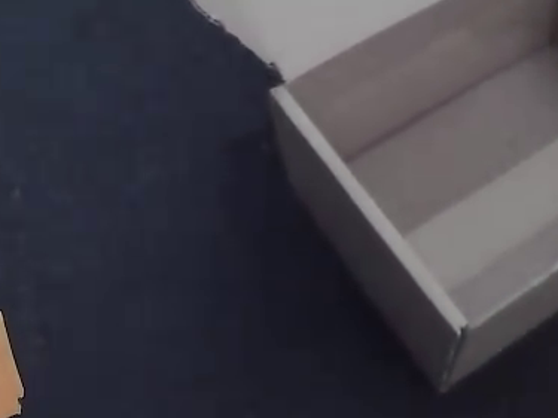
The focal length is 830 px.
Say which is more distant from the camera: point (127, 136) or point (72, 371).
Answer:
point (127, 136)
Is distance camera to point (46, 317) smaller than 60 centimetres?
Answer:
yes
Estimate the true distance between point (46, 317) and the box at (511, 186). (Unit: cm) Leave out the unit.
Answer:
24.1
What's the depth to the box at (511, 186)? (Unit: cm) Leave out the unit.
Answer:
39.6
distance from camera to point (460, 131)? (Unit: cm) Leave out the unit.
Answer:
41.4
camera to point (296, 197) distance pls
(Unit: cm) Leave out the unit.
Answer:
40.8
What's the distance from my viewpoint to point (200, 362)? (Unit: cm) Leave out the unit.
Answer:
37.4
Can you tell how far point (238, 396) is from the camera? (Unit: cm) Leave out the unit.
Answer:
36.5
